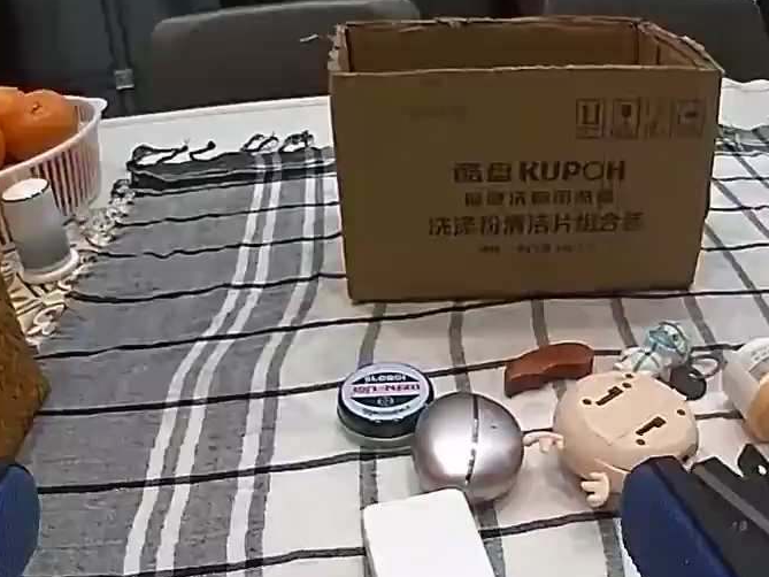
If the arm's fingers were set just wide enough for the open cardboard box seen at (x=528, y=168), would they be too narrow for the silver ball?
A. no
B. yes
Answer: A
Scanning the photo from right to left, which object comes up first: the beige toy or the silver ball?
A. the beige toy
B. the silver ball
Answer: A
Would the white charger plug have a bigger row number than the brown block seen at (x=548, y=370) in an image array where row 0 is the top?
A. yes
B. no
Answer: A
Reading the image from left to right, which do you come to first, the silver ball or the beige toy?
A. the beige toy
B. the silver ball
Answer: B
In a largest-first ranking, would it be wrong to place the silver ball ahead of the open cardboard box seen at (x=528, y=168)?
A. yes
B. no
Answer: A
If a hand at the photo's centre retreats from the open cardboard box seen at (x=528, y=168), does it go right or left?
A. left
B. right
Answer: A
